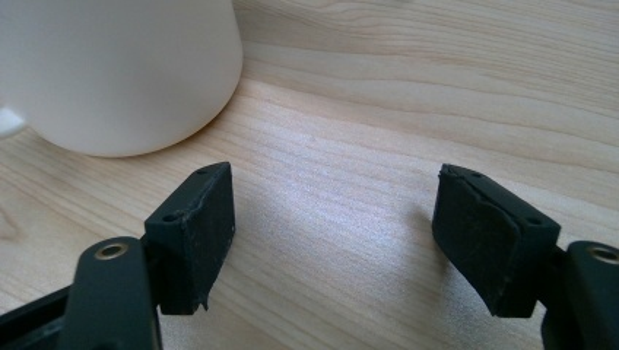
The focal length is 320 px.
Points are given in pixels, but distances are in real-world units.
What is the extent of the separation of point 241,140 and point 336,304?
0.068m

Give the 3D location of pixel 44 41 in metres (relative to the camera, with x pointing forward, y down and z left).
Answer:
(0.075, -0.032, 0.063)

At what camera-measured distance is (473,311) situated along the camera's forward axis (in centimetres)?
9.3

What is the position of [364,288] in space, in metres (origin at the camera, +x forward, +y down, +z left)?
(0.097, 0.035, -0.017)

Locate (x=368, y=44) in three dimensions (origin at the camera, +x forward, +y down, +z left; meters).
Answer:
(0.148, -0.061, -0.028)

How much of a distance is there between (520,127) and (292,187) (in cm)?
9.4

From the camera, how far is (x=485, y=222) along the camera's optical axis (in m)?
0.070

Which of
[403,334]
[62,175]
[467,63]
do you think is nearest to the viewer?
[403,334]

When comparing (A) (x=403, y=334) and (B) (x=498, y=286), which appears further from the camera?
(A) (x=403, y=334)

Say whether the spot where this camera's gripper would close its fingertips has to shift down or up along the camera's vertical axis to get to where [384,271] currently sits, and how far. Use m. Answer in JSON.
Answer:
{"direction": "down", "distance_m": 0.024}

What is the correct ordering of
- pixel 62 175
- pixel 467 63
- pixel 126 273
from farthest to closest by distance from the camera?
pixel 467 63, pixel 62 175, pixel 126 273

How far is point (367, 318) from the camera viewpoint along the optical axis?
3.64 inches

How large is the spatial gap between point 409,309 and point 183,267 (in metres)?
0.067

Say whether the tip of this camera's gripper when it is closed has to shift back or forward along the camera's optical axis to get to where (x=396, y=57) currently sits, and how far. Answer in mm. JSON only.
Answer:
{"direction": "forward", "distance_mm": 31}

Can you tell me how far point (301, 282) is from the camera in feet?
0.319

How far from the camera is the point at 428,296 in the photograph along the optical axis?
0.313 ft

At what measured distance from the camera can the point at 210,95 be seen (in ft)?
0.366

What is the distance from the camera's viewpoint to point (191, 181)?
0.077 meters

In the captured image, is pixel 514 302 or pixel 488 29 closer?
pixel 514 302

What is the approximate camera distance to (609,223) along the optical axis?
0.107 m

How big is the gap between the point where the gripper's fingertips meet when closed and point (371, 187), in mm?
14

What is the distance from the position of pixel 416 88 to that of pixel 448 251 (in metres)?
0.077

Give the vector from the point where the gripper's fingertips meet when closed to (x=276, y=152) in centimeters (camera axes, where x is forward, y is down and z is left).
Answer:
(0.7, -1.5, 2.1)

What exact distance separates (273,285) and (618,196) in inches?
4.88

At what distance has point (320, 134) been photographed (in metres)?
0.123

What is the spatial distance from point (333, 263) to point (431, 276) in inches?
1.20

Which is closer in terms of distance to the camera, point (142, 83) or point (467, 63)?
point (142, 83)
